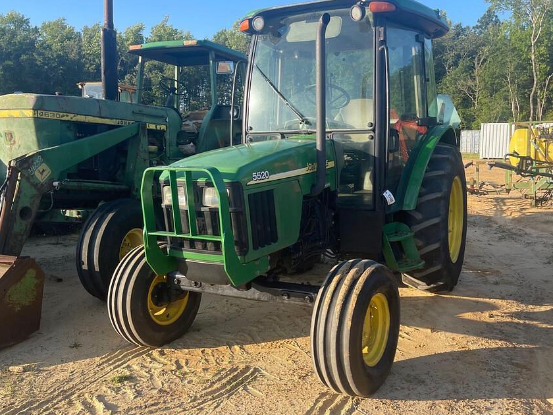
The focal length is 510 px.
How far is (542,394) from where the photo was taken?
317 centimetres

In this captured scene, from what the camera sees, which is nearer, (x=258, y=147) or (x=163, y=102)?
(x=258, y=147)

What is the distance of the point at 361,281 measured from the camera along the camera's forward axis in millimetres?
3031

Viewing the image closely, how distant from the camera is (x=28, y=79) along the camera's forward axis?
2658 cm

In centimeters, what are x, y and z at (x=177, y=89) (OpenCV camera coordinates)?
(-137, -163, 699)

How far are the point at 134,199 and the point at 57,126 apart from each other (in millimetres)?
1049

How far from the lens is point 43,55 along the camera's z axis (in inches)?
1083

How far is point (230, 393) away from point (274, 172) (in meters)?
1.42

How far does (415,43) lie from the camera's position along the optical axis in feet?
15.3

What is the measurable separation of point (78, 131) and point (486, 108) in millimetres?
37989

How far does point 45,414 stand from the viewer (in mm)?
2967

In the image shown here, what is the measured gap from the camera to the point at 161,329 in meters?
3.82

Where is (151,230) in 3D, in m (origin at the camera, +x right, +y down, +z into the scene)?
(-0.81, 0.15, 3.33)

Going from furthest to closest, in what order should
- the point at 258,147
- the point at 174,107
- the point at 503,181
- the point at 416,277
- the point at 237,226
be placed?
the point at 503,181 → the point at 174,107 → the point at 416,277 → the point at 258,147 → the point at 237,226

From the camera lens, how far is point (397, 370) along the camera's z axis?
3.49 m

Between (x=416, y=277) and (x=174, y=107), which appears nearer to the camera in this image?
(x=416, y=277)

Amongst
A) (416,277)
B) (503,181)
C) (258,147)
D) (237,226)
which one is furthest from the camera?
(503,181)

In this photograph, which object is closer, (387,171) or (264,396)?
(264,396)

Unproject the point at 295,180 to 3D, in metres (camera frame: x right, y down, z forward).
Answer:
(0.13, -0.18, 3.44)

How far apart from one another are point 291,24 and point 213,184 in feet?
6.28

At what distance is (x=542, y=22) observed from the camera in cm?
3462

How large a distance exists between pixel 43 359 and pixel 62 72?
26.7 meters

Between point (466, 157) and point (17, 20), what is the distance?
1286 inches
